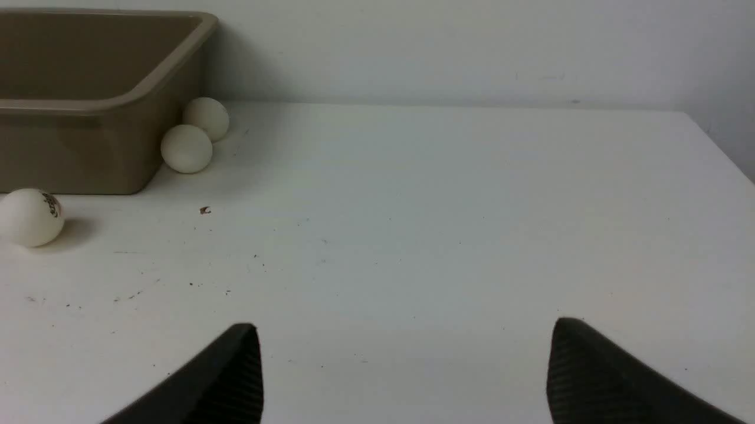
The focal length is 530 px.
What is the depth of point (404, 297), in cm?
34.8
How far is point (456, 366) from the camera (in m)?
0.302
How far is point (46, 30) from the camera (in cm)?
53.0
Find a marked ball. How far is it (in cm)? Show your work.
Pixel: (29, 217)
Endpoints: (32, 188), (32, 248)
Size in the image = 248 - 188 = 60 px
Physical size: about 4.2 cm
Depth = focal length * physical size / size in the image = 530 * 4.2 / 60 = 37.1 cm
